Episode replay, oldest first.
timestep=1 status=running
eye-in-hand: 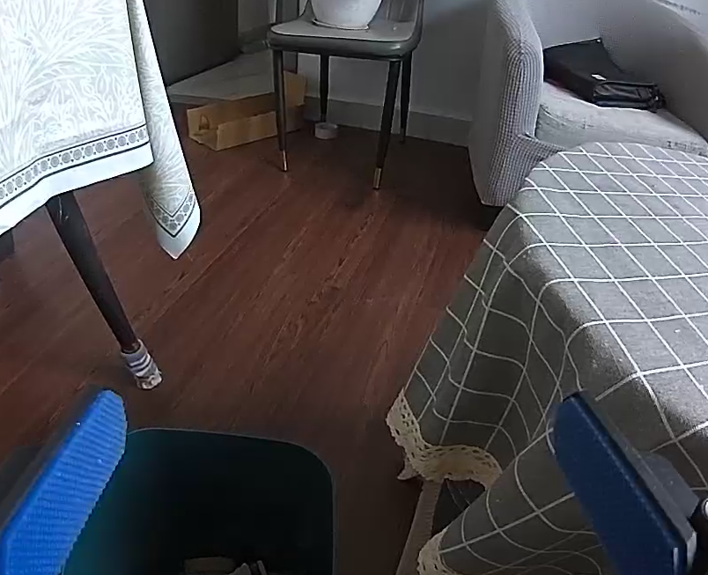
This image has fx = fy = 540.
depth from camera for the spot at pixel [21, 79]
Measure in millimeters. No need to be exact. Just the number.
431
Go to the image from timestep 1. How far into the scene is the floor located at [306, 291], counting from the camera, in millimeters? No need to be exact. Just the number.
1155
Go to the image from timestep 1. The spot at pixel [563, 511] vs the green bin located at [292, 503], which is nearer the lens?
spot at pixel [563, 511]
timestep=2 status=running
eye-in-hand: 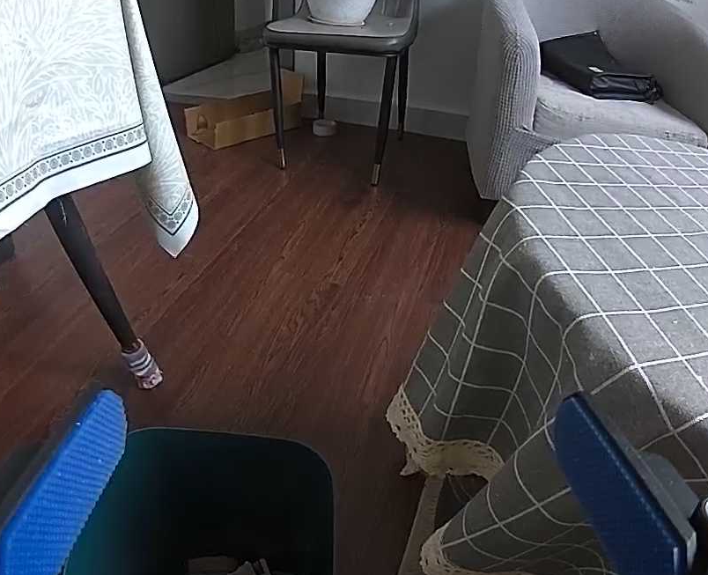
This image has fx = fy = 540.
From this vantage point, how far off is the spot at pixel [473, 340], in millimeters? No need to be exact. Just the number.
377
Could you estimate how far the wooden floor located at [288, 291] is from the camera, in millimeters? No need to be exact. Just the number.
1143
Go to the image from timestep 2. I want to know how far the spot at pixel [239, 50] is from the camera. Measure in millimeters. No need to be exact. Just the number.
2918
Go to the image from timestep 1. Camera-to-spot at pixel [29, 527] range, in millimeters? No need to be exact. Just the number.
71
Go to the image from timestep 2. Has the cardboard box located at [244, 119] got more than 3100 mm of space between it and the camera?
no
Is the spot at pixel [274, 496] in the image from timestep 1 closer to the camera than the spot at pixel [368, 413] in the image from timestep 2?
yes
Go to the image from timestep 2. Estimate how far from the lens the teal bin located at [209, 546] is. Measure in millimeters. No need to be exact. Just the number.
621
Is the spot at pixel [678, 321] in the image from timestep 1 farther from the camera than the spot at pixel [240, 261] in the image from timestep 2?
no
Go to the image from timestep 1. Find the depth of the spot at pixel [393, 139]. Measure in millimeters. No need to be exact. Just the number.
1905
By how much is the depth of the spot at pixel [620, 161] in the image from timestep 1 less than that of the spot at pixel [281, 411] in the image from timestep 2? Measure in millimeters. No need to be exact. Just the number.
389
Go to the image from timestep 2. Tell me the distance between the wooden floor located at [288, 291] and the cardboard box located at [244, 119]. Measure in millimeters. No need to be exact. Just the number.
876
